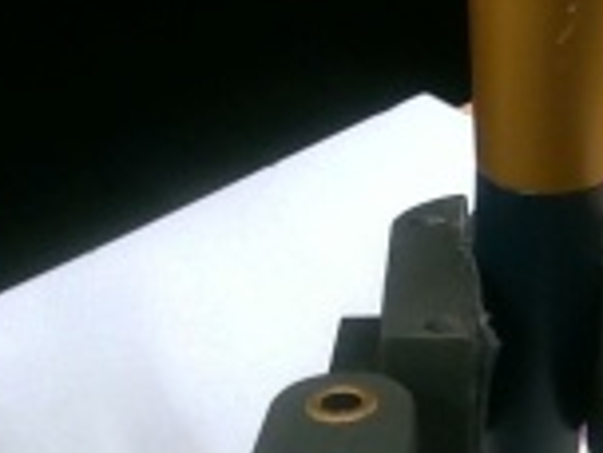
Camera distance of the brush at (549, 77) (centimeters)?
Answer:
Close to 7.8 cm.
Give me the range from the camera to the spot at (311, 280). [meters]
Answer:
Roughly 0.472 m from the viewpoint.
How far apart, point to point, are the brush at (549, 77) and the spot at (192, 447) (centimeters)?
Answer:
34.6 cm or so.
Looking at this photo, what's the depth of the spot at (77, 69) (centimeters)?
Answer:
Around 72.8 cm.
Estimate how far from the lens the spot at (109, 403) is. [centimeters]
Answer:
It's roughly 43.5 cm from the lens.
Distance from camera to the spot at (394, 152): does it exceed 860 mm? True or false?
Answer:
false
